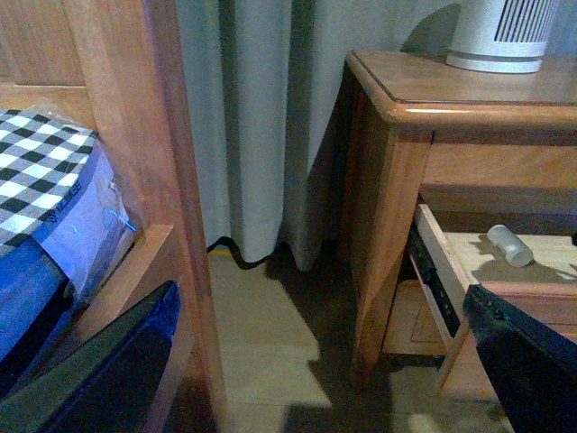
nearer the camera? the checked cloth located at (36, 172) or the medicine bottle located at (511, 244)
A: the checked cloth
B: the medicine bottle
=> A
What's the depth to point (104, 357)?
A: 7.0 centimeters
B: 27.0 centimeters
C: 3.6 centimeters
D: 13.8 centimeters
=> A
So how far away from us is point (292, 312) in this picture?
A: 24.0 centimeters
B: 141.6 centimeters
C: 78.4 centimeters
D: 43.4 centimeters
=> C
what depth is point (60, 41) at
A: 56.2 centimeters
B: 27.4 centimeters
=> B
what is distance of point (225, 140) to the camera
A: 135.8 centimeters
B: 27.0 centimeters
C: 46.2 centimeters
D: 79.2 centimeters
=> D
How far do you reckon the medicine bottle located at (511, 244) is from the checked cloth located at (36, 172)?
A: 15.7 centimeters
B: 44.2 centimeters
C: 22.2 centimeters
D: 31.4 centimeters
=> B
